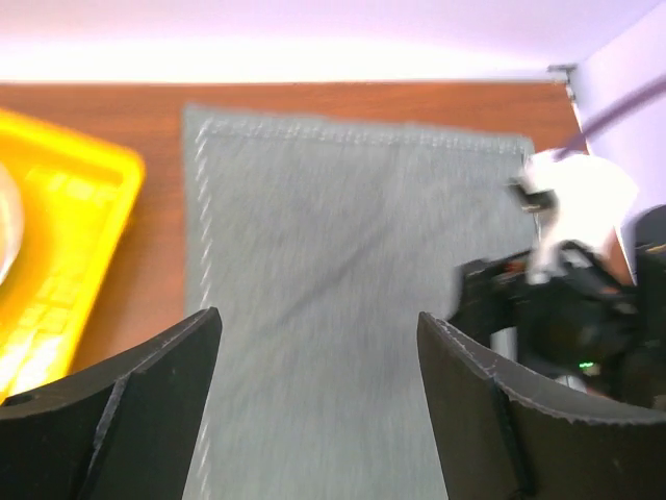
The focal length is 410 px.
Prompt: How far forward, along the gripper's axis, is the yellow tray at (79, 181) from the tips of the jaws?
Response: 233 mm

